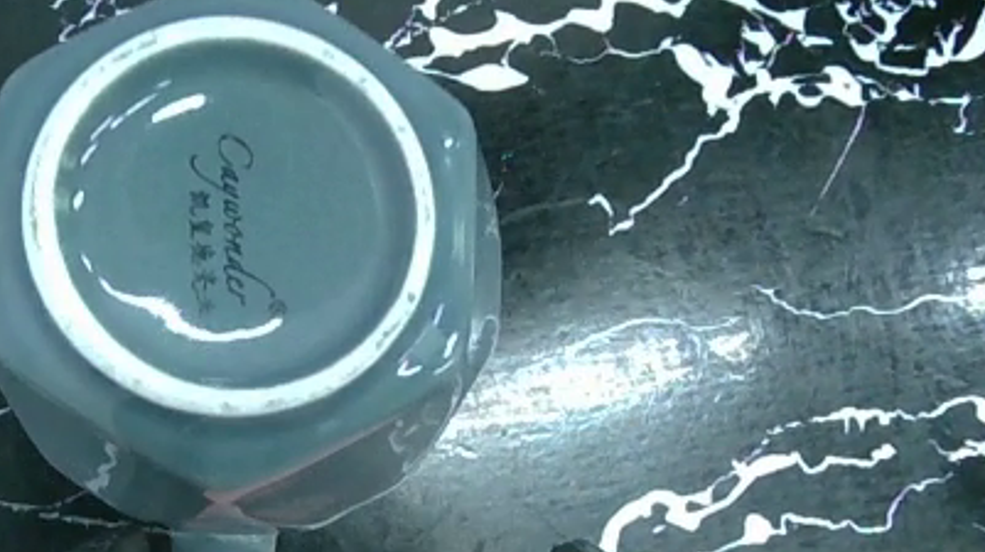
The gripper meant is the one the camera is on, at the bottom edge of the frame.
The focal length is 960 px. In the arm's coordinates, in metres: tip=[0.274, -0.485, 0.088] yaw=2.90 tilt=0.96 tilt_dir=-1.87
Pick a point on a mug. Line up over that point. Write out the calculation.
Mug: at (234, 298)
Spot straight below the gripper: (332, 527)
Gap right in the image: about -0.016 m
Gap up in the image: about 0.029 m
Image right, in the arm's axes = (cos(yaw), sin(yaw)) = (cos(2.90), sin(2.90)) = (-0.971, 0.239)
Image up, in the arm's axes = (-sin(yaw), cos(yaw)) = (-0.239, -0.971)
Move = gap right * image right + gap up * image up = -0.016 * (-0.971, 0.239) + 0.029 * (-0.239, -0.971) = (0.009, -0.032) m
Target = tip + move = (0.274, -0.485) + (0.009, -0.032) = (0.283, -0.517) m
Distance to move = sqrt(0.009^2 + (-0.032)^2) = 0.033 m
Lined up before moving (within 0.02 m)? 0.033 >= 0.02, so no
